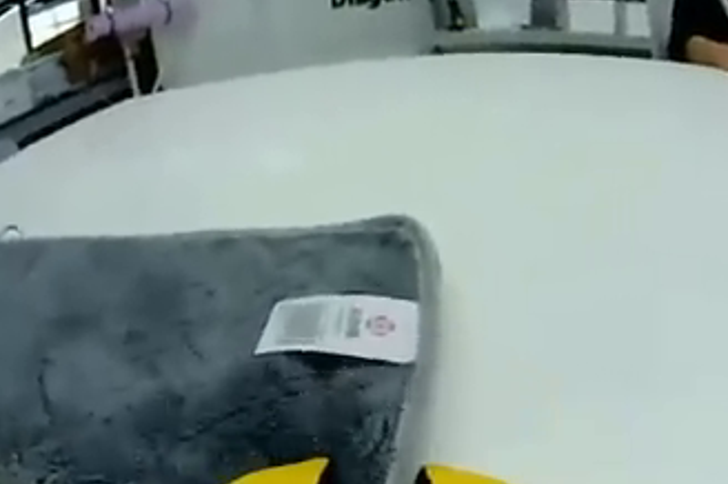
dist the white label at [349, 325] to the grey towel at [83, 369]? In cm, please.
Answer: about 10.6 centimeters
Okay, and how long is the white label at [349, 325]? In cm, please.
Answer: about 5.3 centimeters
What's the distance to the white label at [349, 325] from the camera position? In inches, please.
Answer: about 6.2 inches
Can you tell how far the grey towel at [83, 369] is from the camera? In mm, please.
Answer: about 156 millimeters
